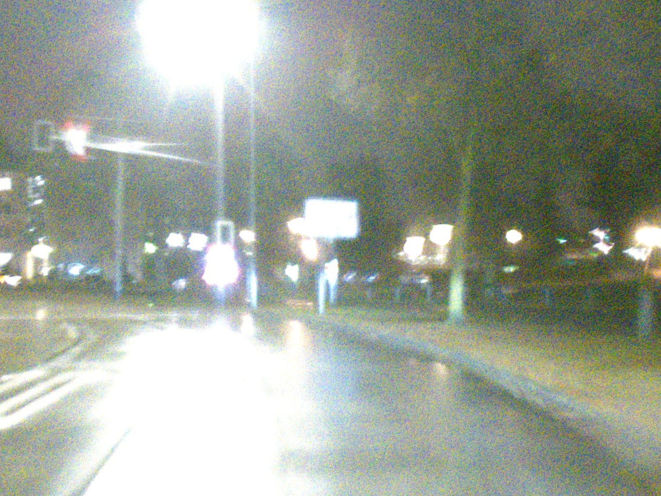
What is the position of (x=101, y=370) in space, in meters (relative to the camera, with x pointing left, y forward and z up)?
(3.42, 11.64, -1.74)

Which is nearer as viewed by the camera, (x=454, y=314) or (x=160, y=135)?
(x=454, y=314)

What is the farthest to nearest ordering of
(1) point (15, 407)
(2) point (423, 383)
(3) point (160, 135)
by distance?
(3) point (160, 135) > (2) point (423, 383) > (1) point (15, 407)

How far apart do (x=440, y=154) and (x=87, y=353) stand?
460 inches

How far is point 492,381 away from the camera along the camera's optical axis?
10923 millimetres

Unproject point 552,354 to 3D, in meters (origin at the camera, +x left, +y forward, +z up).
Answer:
(-3.80, 13.54, -1.74)

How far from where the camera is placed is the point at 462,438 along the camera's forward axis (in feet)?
23.5

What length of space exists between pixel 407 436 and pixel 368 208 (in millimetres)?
18055

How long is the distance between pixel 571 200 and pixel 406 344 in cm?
522

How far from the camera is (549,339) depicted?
1643 centimetres

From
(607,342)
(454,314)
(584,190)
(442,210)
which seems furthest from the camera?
(442,210)

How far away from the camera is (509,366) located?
1156cm

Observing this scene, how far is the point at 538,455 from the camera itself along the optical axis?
6.70 metres

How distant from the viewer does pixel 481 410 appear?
27.7 ft

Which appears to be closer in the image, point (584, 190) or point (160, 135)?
point (584, 190)

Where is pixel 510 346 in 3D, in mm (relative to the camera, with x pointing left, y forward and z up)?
(-3421, 15050, -1785)

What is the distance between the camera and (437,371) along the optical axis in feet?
38.2

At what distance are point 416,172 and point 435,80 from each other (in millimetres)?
7010

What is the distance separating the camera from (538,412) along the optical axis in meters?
8.51

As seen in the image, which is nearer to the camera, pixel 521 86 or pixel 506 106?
pixel 521 86

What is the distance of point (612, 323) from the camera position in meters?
20.1

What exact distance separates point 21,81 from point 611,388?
2355 cm

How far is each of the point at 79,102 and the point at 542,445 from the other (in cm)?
2429
